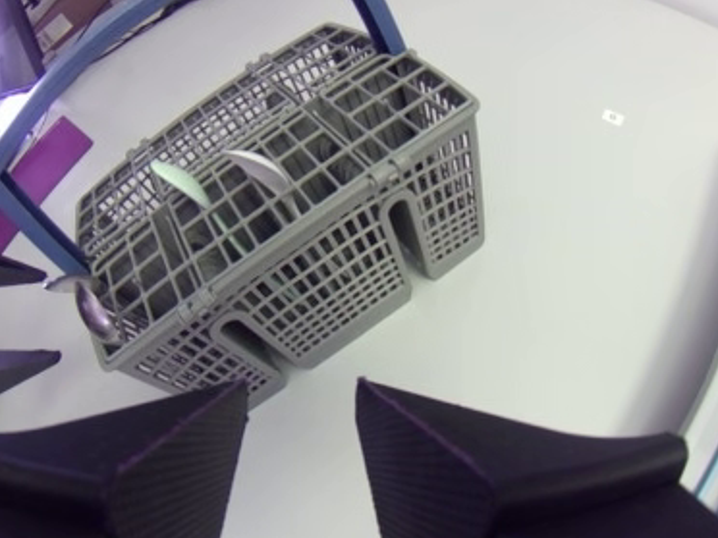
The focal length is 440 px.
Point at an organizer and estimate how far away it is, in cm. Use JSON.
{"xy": [244, 284], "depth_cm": 19.1}
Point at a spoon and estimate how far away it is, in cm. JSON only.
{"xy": [99, 319], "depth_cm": 17.7}
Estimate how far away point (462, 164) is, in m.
0.21
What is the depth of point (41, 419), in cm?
35.5
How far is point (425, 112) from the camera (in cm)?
19.4
